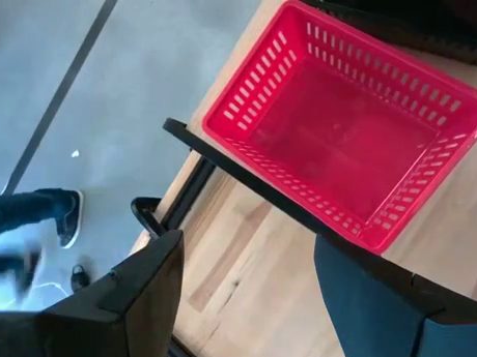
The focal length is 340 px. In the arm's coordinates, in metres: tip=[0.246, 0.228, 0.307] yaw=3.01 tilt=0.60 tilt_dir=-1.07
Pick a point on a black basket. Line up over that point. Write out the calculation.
Black basket: pixel (413, 24)
Where the gripper would land: (333, 236)
Offset right in the picture ≈ 0.074 m
Offset up in the picture ≈ 0.152 m
Picture right, in the arm's axes = (cos(yaw), sin(yaw)) = (cos(3.01), sin(3.01)) = (-0.991, 0.131)
Picture up, in the arm's axes = (-sin(yaw), cos(yaw)) = (-0.131, -0.991)
Move = offset right × picture right + offset up × picture up = 0.074 × (-0.991, 0.131) + 0.152 × (-0.131, -0.991) = (-0.093, -0.141) m
New position = tip + move = (0.246, 0.228) + (-0.093, -0.141) = (0.153, 0.087) m
Length of the move = √((-0.093)² + (-0.141)²) = 0.169 m
Lined up to begin with (within 0.02 m)? 0.169 ≥ 0.02, so no
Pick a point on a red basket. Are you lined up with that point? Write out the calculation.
Red basket: pixel (348, 122)
Where the gripper would land: (333, 236)
Offset right in the picture ≈ 0.026 m
Offset up in the picture ≈ 0.092 m
Picture right, in the arm's axes = (cos(yaw), sin(yaw)) = (cos(3.01), sin(3.01)) = (-0.991, 0.131)
Picture up, in the arm's axes = (-sin(yaw), cos(yaw)) = (-0.131, -0.991)
Move = offset right × picture right + offset up × picture up = 0.026 × (-0.991, 0.131) + 0.092 × (-0.131, -0.991) = (-0.038, -0.088) m
New position = tip + move = (0.246, 0.228) + (-0.038, -0.088) = (0.208, 0.140) m
Length of the move = √((-0.038)² + (-0.088)²) = 0.096 m
Lined up (within 0.02 m)? 0.096 ≥ 0.02, so no
